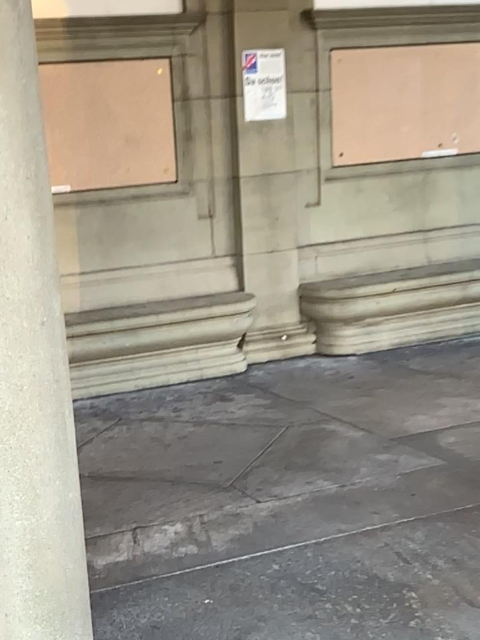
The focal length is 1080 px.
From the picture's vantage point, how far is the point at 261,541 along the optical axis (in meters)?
4.11

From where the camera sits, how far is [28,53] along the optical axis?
227 cm

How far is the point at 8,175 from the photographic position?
89.0 inches

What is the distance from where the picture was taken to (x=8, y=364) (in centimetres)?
230

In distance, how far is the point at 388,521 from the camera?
4261 millimetres

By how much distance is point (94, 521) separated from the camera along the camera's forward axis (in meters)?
4.36
